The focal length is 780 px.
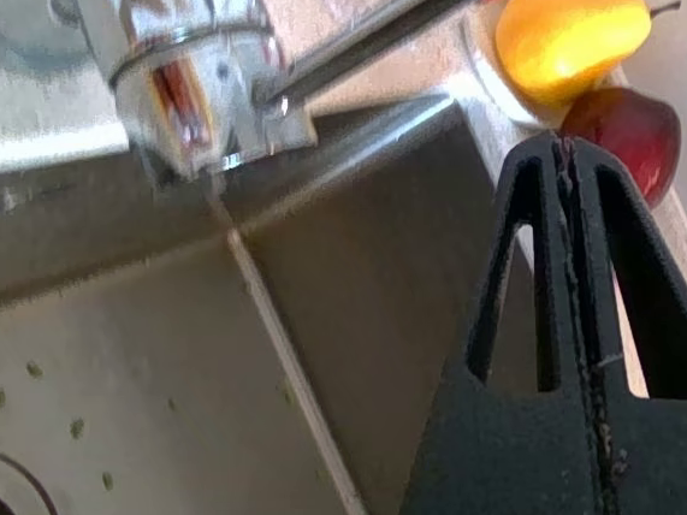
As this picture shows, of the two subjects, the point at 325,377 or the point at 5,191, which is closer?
the point at 5,191

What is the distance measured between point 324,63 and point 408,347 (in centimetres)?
34.4

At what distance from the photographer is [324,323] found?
53.8 centimetres

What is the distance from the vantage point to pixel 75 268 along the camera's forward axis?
453mm

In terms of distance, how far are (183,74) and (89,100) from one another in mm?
78

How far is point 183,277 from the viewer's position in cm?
52.2

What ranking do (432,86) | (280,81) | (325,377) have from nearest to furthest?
(280,81)
(432,86)
(325,377)

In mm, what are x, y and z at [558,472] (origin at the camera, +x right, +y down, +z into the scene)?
(21, 21, 76)

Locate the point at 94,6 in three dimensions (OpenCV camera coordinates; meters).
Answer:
(-0.059, -0.061, 0.195)

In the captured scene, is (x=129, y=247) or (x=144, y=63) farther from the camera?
(x=129, y=247)

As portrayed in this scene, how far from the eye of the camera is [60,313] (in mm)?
464

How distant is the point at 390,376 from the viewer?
1.691 ft

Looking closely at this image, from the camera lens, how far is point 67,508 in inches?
17.55

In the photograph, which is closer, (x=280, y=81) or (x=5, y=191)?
(x=280, y=81)

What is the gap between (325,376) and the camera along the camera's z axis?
55.2 centimetres

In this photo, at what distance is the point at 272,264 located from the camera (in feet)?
1.816

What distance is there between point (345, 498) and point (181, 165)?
42.4cm

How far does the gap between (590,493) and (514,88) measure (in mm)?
388

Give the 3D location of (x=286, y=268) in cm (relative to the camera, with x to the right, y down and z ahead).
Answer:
(-3.7, 0.7, 54.6)

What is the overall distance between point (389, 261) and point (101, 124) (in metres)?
0.257

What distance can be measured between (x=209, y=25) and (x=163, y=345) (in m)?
0.338

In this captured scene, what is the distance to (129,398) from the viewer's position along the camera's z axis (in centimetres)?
48.1

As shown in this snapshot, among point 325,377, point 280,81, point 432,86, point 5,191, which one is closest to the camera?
point 280,81
